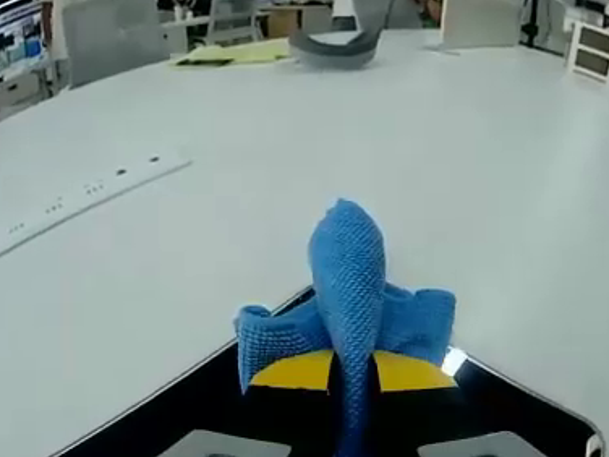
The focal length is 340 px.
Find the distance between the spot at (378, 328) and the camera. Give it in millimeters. approximately 118 mm
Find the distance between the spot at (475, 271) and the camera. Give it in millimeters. approximately 174 mm
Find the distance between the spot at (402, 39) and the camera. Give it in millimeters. approximately 911 mm
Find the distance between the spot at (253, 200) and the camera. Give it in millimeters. approximately 237 mm
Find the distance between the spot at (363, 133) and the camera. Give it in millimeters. approximately 320 mm
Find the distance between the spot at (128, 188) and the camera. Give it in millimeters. approximately 256 mm
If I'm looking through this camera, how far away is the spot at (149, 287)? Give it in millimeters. approximately 175 mm
